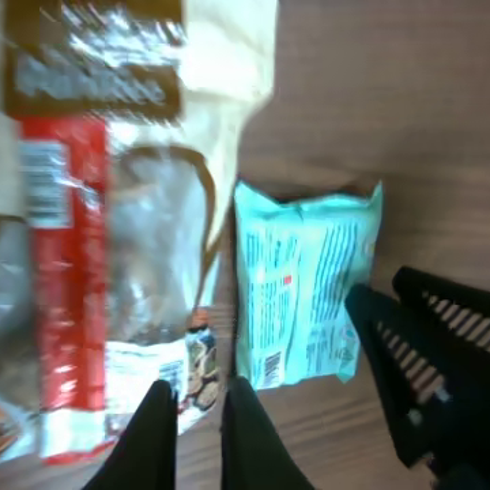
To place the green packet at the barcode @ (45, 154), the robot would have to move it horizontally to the left in the image.
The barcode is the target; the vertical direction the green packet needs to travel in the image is up.
